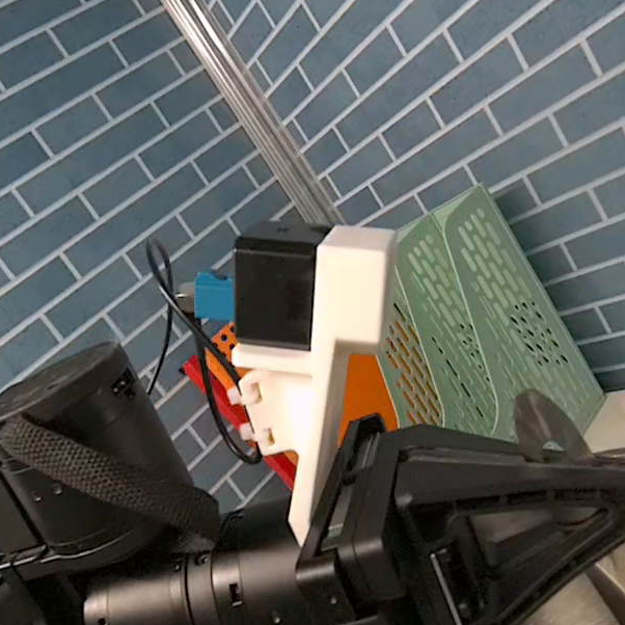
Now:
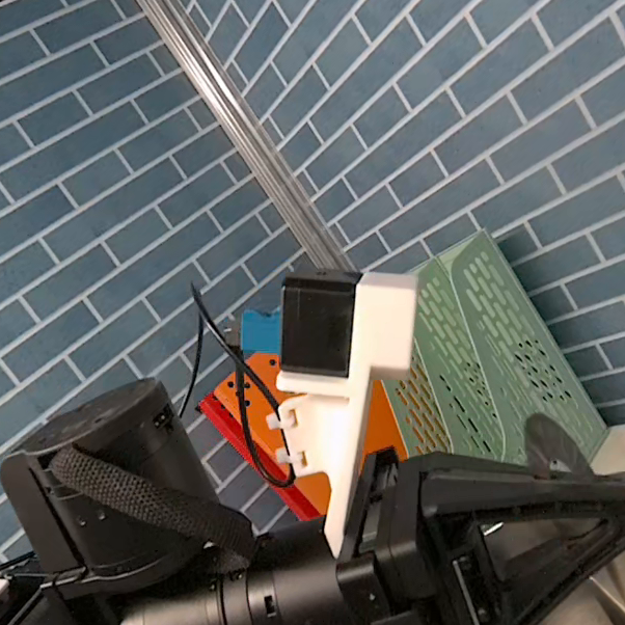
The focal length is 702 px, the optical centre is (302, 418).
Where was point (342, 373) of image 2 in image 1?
[304, 346]
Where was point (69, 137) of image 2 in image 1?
[42, 80]
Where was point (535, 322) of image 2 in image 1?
[531, 283]
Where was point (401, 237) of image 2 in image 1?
[394, 191]
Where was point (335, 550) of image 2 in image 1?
[301, 539]
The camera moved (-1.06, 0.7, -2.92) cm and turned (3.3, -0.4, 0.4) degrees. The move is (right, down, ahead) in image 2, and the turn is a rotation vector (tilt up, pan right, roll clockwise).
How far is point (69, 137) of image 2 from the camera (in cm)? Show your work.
Same point in image 1: (42, 80)
Lens distortion: small, but non-square pixels can throw off triangulation
Depth ≈ 86.2 cm
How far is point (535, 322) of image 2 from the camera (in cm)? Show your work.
Same point in image 1: (531, 283)
Lens distortion: small, but non-square pixels can throw off triangulation
Depth ≈ 80.7 cm
